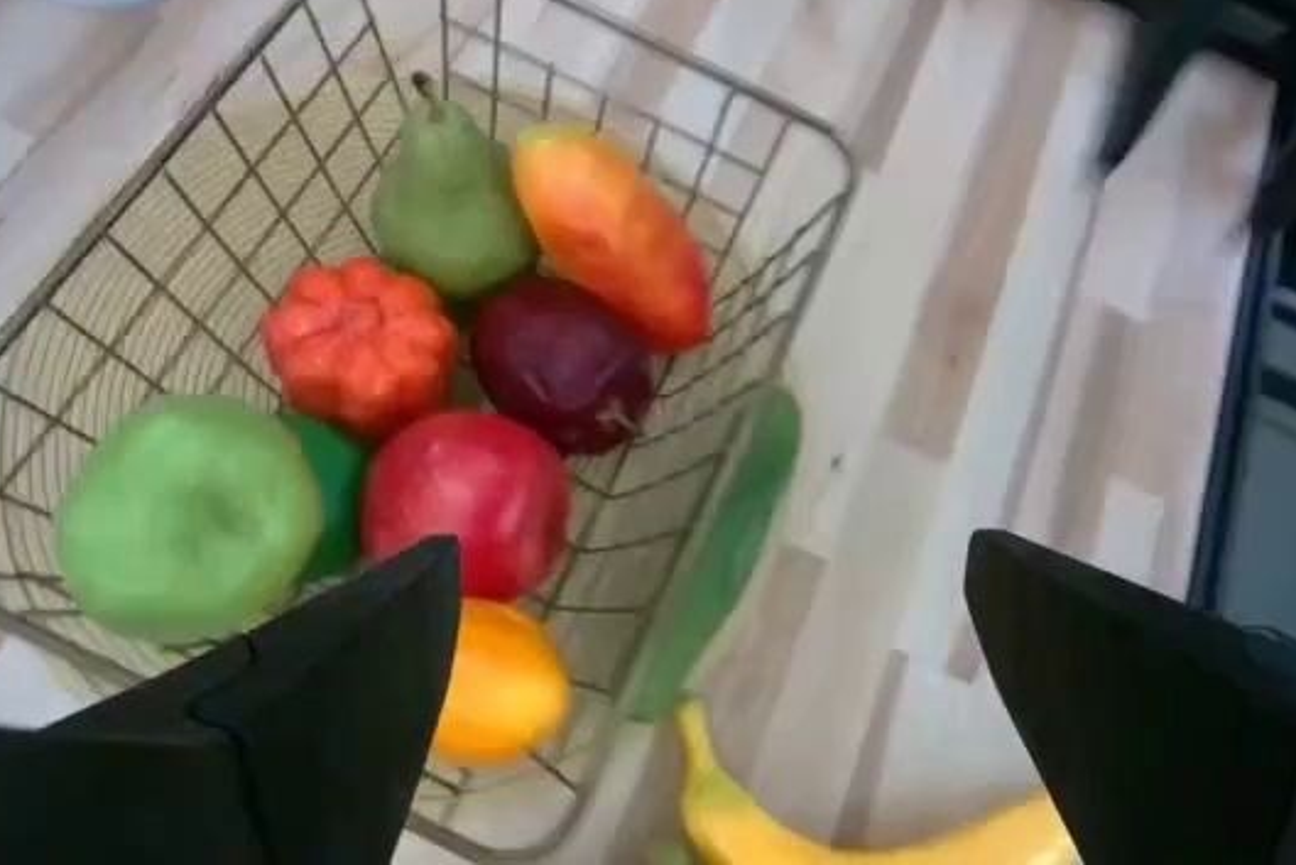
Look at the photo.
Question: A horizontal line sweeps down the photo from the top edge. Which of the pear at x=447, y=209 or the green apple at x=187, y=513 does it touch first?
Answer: The pear

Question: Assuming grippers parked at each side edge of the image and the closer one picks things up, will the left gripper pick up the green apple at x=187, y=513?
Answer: Yes

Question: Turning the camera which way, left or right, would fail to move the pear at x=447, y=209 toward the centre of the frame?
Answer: Right

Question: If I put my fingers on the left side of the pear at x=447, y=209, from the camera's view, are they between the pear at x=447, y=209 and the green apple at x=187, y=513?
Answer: Yes

